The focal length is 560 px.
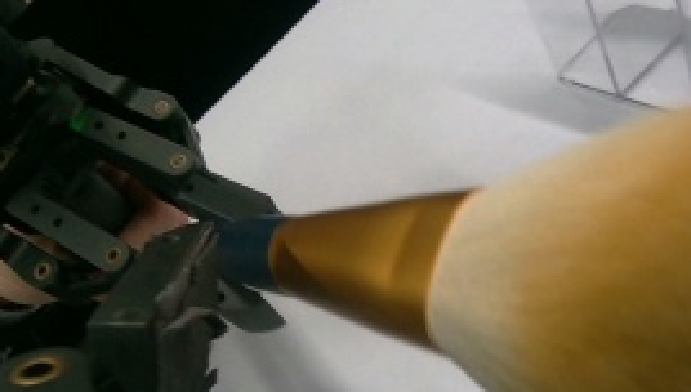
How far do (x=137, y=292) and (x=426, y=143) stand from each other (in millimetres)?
279

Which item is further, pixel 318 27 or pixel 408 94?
pixel 318 27

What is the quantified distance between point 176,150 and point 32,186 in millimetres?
49

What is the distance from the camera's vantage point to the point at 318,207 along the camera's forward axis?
36.1cm

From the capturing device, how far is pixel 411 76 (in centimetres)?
39.1

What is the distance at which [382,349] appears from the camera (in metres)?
0.267

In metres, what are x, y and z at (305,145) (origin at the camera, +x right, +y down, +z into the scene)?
(-0.030, -0.036, 0.410)

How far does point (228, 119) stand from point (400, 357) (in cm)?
30.8

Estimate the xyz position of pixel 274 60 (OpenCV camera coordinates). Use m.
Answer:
(-0.065, -0.122, 0.518)

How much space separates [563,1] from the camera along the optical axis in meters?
0.257

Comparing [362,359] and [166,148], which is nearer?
[166,148]

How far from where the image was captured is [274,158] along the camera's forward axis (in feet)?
1.387

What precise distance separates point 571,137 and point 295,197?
0.176 metres

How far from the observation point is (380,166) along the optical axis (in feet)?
1.153

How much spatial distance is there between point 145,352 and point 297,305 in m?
0.251

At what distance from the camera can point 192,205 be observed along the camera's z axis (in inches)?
6.66

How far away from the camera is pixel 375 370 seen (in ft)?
0.859

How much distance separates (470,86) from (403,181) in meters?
0.074

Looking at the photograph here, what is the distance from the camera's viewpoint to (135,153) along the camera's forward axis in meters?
0.174

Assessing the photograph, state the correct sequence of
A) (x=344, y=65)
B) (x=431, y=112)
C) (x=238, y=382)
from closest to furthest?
(x=238, y=382) < (x=431, y=112) < (x=344, y=65)

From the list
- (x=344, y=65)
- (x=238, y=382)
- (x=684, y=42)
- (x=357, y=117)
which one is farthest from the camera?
(x=344, y=65)

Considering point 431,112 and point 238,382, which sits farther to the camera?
point 431,112

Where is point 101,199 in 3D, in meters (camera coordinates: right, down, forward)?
(-0.094, 0.001, 0.211)
